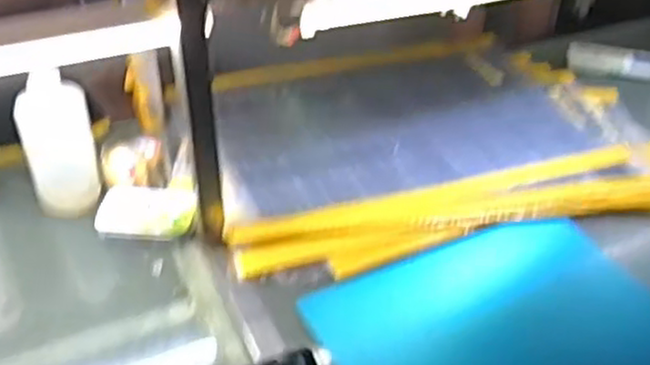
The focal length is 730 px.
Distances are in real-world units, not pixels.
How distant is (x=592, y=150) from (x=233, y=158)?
1.547 feet

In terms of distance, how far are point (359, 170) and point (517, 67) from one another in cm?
38.7

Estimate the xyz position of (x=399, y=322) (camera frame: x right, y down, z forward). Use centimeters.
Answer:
(9.6, 18.1, 94.3)

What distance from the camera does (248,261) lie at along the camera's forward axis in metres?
0.807

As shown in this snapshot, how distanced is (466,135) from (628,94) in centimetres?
47.6

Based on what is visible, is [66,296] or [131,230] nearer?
[131,230]

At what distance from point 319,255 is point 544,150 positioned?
363 mm

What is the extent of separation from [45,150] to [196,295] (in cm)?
24.7

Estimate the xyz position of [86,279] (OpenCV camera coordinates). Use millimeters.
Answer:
(-304, 124, 938)

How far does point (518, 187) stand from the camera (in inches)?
35.19

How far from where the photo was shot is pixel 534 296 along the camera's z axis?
2.808ft

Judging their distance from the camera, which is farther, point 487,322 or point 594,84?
point 594,84

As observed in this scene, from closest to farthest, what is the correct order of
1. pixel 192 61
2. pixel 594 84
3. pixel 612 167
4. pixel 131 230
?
pixel 192 61 → pixel 131 230 → pixel 612 167 → pixel 594 84

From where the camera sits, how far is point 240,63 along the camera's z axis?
1128mm

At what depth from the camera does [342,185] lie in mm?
930

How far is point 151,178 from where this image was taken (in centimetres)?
91.7

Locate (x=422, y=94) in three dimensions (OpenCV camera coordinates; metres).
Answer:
(0.148, -0.134, 1.104)

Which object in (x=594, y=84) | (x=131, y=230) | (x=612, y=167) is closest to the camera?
(x=131, y=230)

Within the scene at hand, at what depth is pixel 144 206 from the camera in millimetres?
852

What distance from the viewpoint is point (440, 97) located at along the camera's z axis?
109.6 centimetres

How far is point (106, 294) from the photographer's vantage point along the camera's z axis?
37.23 inches

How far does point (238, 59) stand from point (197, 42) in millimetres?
436

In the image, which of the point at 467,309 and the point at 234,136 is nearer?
the point at 467,309
